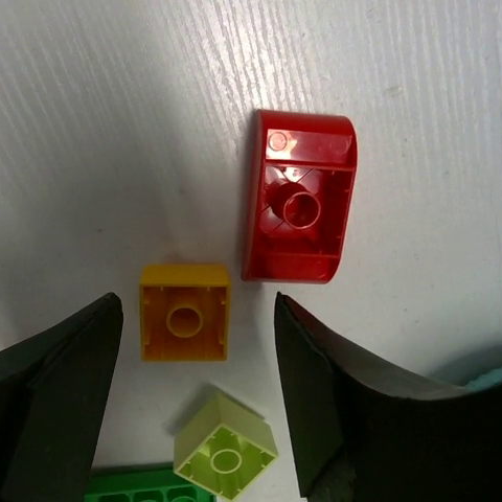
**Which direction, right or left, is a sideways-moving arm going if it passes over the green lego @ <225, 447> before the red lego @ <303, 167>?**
Right

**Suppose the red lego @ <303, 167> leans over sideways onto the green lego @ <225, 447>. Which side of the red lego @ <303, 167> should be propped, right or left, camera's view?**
Left

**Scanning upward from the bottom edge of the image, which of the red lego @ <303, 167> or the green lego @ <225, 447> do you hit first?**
The green lego

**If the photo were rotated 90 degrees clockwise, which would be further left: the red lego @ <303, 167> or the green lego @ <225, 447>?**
The green lego

